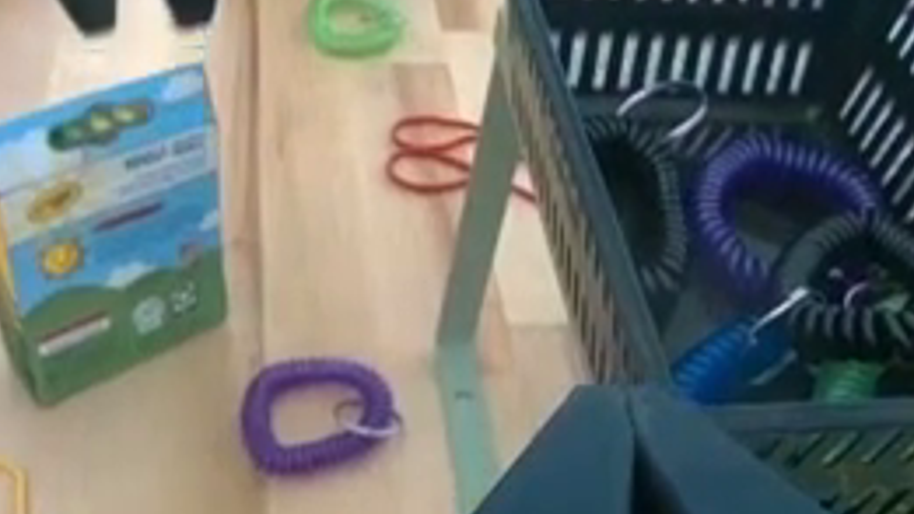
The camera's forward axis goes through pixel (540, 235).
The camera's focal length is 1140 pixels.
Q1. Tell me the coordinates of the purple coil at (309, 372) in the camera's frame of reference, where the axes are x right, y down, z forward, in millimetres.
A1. (-78, 49, 407)

